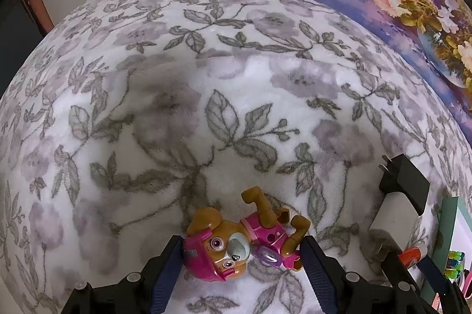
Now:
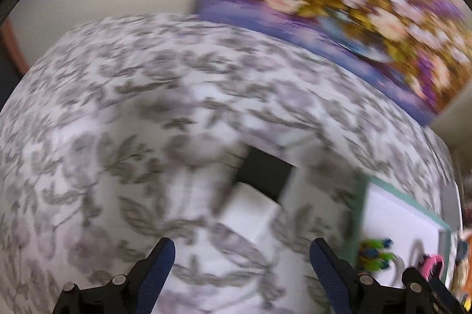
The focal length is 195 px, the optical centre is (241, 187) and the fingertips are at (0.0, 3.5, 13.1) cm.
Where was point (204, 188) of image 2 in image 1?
[358, 191]
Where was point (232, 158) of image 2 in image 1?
[377, 161]
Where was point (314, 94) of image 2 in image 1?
[419, 107]
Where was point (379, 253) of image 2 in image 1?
[458, 264]
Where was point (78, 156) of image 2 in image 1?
[167, 117]
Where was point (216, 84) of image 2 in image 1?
[355, 72]
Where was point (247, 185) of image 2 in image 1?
[404, 195]
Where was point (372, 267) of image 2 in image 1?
[451, 275]
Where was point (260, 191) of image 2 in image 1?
[411, 202]
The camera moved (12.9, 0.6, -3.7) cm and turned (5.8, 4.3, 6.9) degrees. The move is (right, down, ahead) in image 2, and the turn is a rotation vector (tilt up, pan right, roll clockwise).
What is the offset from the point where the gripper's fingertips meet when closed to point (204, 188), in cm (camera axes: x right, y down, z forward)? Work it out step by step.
Match in image 1: (358, 191)
Lens distortion: too large to triangulate
Depth ≈ 19.3 cm
Right of the camera = (x - centre x) × depth / focal length = (204 - 241) × 19.3 / 195 = -3.7 cm
Down from the camera = (y - centre y) × depth / focal length = (188 - 187) × 19.3 / 195 = 0.1 cm
Offset = (right, down, depth) - fingertips = (-3.7, 0.1, 19.3) - (0.0, 3.5, 13.1) = (-3.7, -3.4, 6.2) cm
Between the fingers? no
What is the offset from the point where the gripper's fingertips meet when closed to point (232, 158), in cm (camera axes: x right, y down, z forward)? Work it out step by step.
Match in image 1: (377, 161)
Lens distortion: too large to triangulate
Depth ≈ 20.6 cm
Right of the camera = (x - centre x) × depth / focal length = (232 - 241) × 20.6 / 195 = -1.0 cm
Down from the camera = (y - centre y) × depth / focal length = (158 - 187) × 20.6 / 195 = -3.1 cm
Offset = (right, down, depth) - fingertips = (-1.0, -3.1, 20.6) - (0.0, 3.5, 13.1) = (-1.0, -6.6, 7.5) cm
Between the fingers? no
